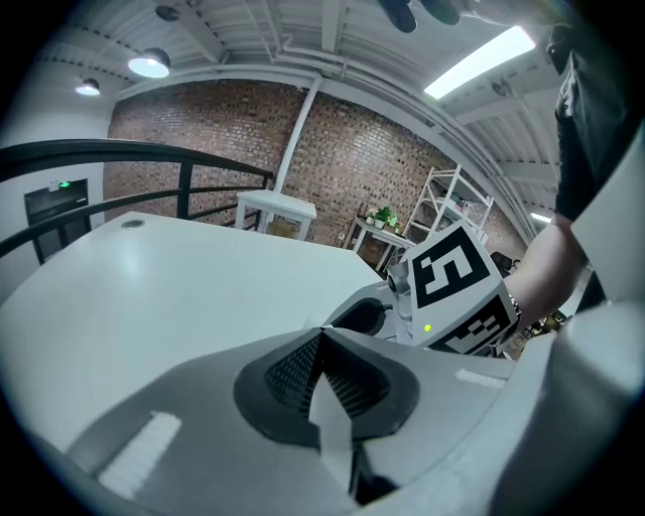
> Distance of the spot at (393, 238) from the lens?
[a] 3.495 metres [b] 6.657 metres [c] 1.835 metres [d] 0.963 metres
[c]
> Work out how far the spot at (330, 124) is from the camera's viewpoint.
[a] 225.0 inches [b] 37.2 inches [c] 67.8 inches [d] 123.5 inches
[c]
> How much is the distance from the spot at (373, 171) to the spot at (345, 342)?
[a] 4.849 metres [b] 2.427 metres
[b]
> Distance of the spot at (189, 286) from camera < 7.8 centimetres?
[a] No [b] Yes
[a]
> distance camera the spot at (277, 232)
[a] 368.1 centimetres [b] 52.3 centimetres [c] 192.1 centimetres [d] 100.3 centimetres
[c]
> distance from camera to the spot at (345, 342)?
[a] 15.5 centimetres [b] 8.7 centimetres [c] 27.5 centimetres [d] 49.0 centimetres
[b]
